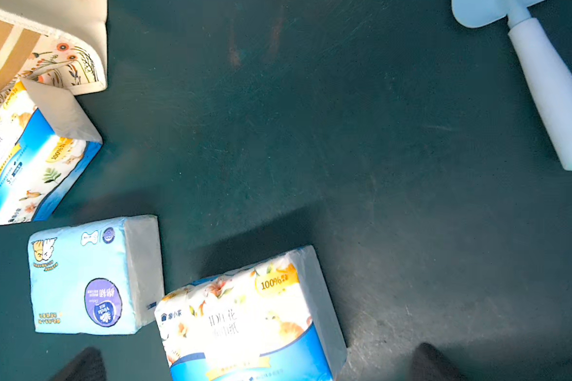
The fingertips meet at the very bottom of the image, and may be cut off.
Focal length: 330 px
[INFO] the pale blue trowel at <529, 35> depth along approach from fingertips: 0.187 meters.
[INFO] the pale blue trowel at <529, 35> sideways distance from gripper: 0.195 meters right.
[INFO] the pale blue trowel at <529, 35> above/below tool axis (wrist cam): 0.072 meters up.
